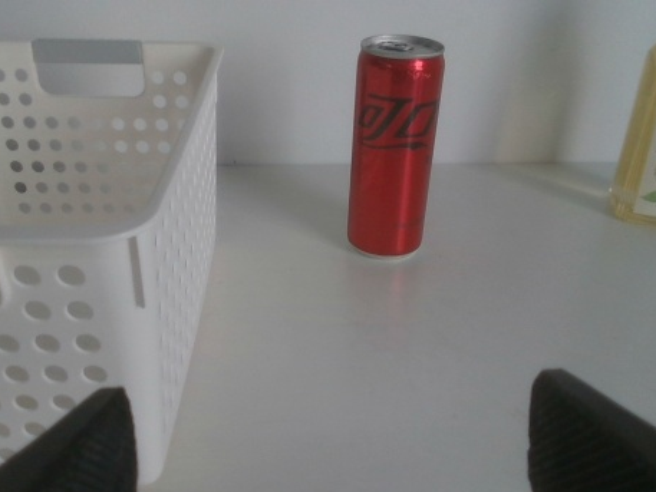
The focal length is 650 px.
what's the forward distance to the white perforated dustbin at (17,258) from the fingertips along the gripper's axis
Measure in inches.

4.1in or so.

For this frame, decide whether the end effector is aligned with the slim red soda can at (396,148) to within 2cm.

no

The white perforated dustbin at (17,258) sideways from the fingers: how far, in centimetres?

About 10.3cm left.

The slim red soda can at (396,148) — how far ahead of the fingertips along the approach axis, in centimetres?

Around 31.3cm to go.

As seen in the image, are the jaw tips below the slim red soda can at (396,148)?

Yes.

